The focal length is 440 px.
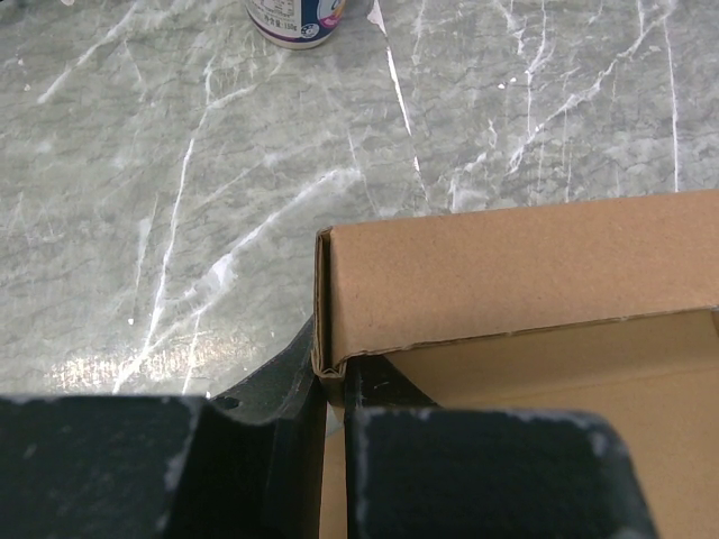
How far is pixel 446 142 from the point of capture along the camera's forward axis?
0.259 metres

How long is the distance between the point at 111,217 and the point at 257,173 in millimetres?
75

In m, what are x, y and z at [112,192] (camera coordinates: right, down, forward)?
(-0.122, -0.040, 0.217)

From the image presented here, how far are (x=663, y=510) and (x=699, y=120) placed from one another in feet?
0.825

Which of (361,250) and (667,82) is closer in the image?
(361,250)

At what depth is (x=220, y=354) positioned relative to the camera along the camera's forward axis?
8.09 inches

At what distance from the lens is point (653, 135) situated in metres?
0.288

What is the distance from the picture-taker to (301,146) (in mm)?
242

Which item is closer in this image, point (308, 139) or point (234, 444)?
point (234, 444)

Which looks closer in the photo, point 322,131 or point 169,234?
point 169,234

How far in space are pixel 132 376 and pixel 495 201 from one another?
0.687 ft

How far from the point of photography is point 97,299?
203mm

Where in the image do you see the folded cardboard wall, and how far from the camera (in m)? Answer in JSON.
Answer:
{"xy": [517, 271], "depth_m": 0.122}

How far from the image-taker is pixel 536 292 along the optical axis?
0.119 meters

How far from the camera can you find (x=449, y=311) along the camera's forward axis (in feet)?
0.381

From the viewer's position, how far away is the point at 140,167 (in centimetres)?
22.3

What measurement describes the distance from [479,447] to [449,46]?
0.297 metres

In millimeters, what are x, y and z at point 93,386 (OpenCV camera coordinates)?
(-117, 51, 193)
